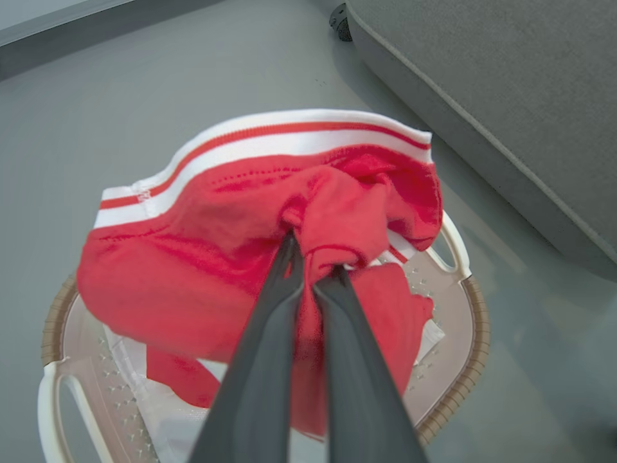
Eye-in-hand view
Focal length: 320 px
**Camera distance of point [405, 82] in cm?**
44.8 centimetres.

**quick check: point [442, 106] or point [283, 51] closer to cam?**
Point [442, 106].

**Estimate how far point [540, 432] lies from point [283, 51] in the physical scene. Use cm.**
70.2 centimetres.

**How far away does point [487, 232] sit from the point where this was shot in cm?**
47.1 centimetres.

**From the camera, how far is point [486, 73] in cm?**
34.5 centimetres.

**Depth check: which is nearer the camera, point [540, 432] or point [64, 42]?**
Point [540, 432].

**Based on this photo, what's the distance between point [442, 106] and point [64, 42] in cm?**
63.5 centimetres.

